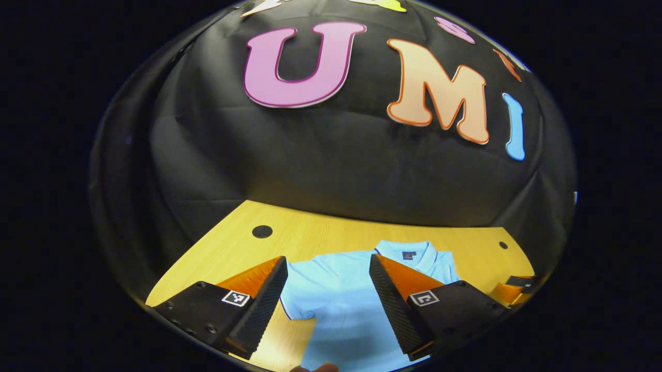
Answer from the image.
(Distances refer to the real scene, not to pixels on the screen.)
Straight-line distance, the point at (234, 159) to the point at (416, 140): 47 centimeters.
The distance between the lens and the point at (231, 241) is 32 centimeters.
Of the point at (358, 75) and the point at (218, 241), the camera is closer to the point at (358, 75).
The actual distance between the point at (434, 81) and the point at (218, 241) is close to 67 centimeters.
The distance from the camera to the point at (394, 248) is 36 centimeters.
From the viewpoint, the point at (234, 159) is farther than the point at (416, 140) by approximately 8 centimeters.
